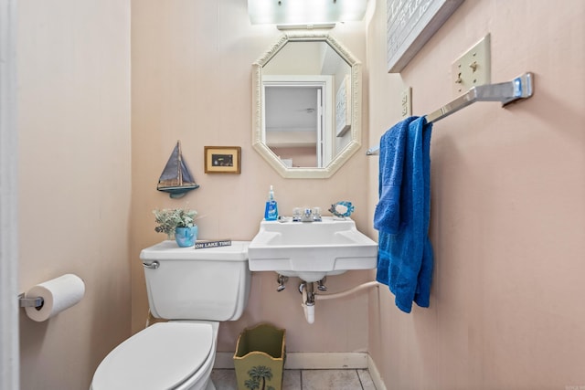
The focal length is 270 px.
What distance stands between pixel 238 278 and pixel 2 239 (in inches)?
33.8

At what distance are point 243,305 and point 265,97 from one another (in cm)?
108

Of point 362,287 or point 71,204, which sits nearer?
point 71,204

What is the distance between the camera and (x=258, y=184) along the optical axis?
1467 mm

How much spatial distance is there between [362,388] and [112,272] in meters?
1.35

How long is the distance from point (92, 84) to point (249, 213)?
0.91 m

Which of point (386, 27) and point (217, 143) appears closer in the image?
point (386, 27)

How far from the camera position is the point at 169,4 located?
145 cm

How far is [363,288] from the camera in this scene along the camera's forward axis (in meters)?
1.34

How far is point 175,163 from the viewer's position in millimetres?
1438

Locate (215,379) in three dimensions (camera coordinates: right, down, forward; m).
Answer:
(-0.41, 0.97, 1.41)

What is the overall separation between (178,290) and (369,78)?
1.43 m

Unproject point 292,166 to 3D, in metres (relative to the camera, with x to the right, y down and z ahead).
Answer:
(0.00, -0.15, 1.46)

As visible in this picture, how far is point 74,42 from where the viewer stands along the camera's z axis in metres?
1.06

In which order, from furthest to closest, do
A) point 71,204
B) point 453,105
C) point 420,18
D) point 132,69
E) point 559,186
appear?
1. point 132,69
2. point 71,204
3. point 420,18
4. point 453,105
5. point 559,186

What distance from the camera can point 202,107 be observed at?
147cm

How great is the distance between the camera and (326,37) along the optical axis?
1.44 m

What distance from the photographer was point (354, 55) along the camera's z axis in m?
1.46

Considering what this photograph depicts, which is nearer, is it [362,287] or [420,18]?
[420,18]

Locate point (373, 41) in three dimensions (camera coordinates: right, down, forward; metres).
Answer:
(0.41, -0.77, 1.34)

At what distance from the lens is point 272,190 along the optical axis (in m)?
1.45

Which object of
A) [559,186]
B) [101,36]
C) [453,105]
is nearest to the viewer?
[559,186]

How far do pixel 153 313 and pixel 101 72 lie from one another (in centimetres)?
113
